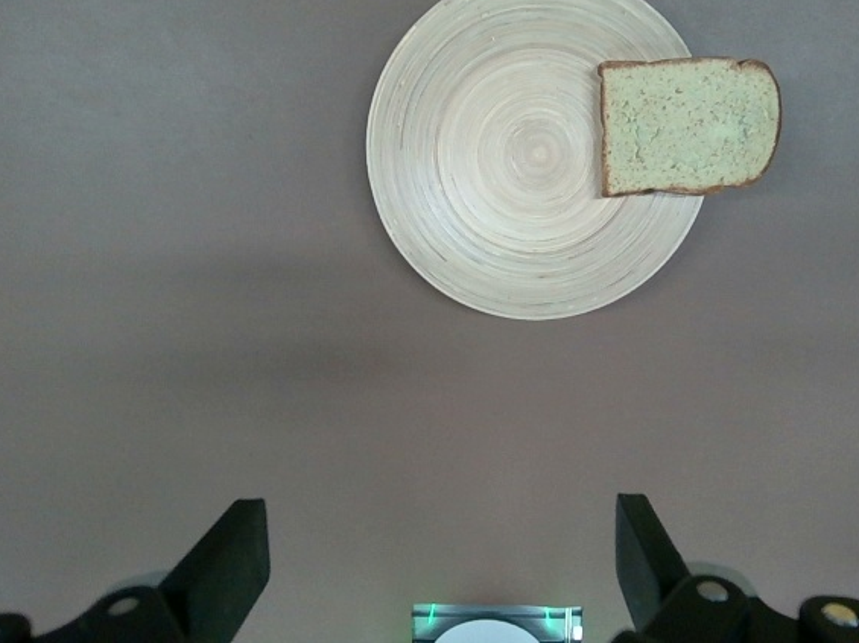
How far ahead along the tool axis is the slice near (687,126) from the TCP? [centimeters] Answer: Something like 34.1 cm.
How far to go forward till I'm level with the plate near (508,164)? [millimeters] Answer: That'd be 399 mm.
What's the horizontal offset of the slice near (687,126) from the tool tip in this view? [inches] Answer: Estimate: 7.1 in right.
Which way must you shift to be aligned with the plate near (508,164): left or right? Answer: Right for the plate near (508,164).
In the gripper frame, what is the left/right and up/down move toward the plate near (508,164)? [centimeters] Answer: Move the gripper 3.4 cm right and 14.0 cm up.
